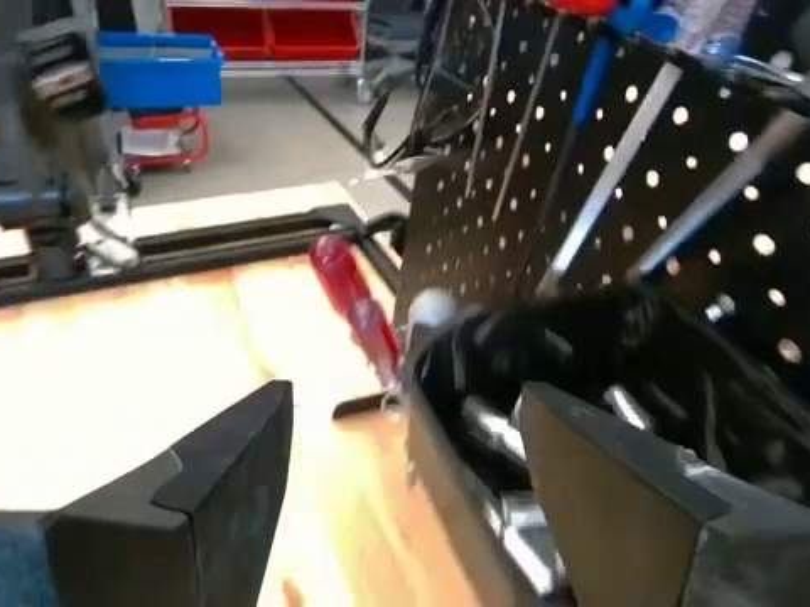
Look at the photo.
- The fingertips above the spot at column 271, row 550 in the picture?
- Yes.
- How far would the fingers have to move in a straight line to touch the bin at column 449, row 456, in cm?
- Distance is 5.5 cm.
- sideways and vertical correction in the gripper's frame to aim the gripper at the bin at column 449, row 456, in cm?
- The sideways and vertical offset from the gripper's axis to the bin at column 449, row 456 is 1.6 cm to the right and 3.9 cm down.
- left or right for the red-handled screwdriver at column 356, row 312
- Going by the photo, left.
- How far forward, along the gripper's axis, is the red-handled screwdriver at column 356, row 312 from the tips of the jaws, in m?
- 0.196 m ahead.
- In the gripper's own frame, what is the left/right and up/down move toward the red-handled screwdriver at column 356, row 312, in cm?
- Move the gripper 1.2 cm to the left and 5.8 cm down.
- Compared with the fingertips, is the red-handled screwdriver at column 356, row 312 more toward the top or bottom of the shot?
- The red-handled screwdriver at column 356, row 312 is nearer the top of the shot than the fingertips.
